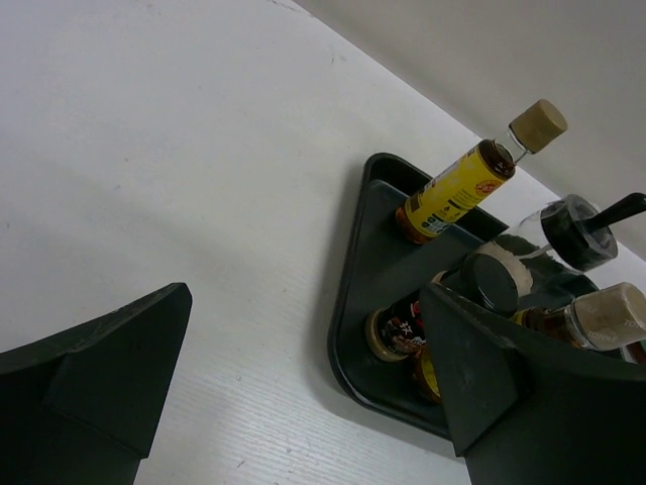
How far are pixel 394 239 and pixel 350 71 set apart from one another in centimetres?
23.1

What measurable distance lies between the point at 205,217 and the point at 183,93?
119mm

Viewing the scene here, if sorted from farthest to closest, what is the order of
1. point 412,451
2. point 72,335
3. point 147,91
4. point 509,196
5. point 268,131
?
point 509,196
point 268,131
point 147,91
point 412,451
point 72,335

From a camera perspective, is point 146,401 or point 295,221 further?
point 295,221

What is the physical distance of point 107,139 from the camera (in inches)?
10.55

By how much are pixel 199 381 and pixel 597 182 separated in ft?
2.076

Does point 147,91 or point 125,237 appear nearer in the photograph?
point 125,237

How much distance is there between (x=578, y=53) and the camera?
46.4 cm

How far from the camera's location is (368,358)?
0.286 metres

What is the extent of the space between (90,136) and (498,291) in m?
0.276

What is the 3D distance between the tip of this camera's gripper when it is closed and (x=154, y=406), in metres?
0.062

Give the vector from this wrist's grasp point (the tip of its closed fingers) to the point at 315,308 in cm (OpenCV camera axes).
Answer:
(0.5, 2.7, 13.5)

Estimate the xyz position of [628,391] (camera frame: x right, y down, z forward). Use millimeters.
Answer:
(40, 18, 49)

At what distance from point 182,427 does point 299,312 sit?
0.341ft

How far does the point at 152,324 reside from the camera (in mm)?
119

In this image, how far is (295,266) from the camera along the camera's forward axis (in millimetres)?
294

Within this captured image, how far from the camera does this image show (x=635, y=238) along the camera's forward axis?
0.644 metres

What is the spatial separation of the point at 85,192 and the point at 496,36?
485 millimetres

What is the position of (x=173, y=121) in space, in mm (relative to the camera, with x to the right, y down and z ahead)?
(-110, -98, 303)

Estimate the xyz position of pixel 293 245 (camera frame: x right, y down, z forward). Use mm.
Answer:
(-17, -3, 303)

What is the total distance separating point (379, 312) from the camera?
29.4cm

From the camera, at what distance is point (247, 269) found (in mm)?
274

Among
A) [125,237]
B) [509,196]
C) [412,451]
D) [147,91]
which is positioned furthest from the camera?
[509,196]

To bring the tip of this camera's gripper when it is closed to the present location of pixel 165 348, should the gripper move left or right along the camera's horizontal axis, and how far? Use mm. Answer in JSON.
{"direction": "left", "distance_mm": 45}

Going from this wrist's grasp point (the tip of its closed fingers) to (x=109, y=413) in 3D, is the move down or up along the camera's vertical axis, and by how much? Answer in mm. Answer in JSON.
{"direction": "down", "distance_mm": 24}

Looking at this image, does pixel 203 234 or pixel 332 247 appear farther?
pixel 332 247

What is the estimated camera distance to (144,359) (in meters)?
0.113
